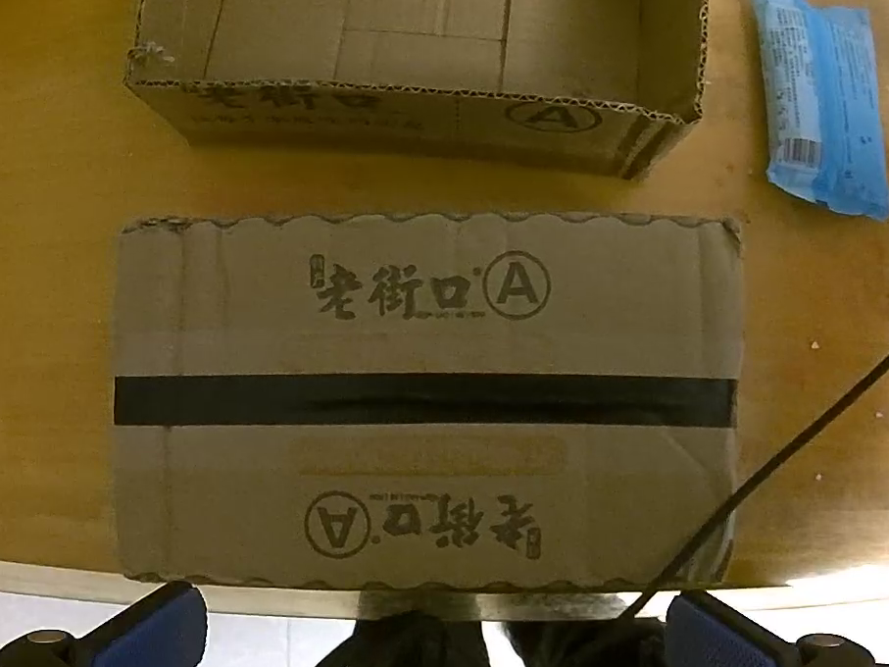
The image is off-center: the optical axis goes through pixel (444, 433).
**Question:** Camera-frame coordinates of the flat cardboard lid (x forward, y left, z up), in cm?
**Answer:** (24.1, 0.1, 1.1)

